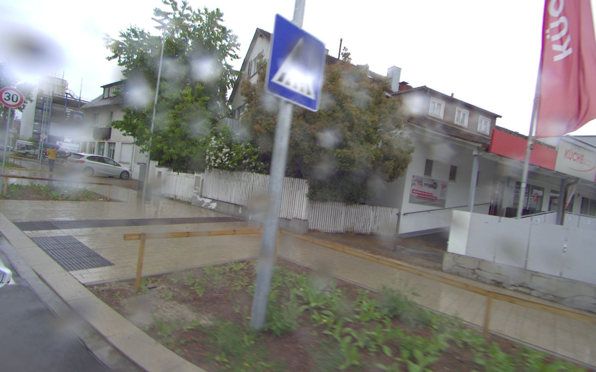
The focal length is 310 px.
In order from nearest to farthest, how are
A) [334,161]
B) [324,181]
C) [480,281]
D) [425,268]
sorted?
[480,281] → [425,268] → [334,161] → [324,181]

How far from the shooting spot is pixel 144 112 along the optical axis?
61.5 feet

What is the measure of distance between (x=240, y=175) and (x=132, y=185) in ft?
39.5

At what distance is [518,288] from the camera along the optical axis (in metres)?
5.90

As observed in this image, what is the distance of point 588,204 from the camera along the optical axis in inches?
805

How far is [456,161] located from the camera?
12.4 m

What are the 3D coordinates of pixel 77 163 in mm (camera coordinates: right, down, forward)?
(-15130, -2015, 20858)

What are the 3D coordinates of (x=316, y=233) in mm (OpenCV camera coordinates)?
(530, 1166, 9414)

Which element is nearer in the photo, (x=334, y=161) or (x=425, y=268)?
(x=425, y=268)

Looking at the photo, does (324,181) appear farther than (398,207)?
No

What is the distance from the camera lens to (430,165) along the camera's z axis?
12069 mm

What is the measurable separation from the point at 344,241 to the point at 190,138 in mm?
9800

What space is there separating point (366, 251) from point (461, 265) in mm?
2238

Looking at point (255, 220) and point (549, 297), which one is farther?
point (255, 220)

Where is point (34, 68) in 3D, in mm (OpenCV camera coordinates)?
(-8326, -3811, 9642)

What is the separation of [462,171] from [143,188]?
14.5m

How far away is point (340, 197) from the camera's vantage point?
9898mm

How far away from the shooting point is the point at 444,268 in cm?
671

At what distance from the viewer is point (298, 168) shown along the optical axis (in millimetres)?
9257

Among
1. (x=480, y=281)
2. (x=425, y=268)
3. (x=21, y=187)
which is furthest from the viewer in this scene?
(x=21, y=187)

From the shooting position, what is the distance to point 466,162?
41.6 ft

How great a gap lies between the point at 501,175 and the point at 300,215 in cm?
1231

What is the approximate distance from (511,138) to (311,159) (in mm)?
5621
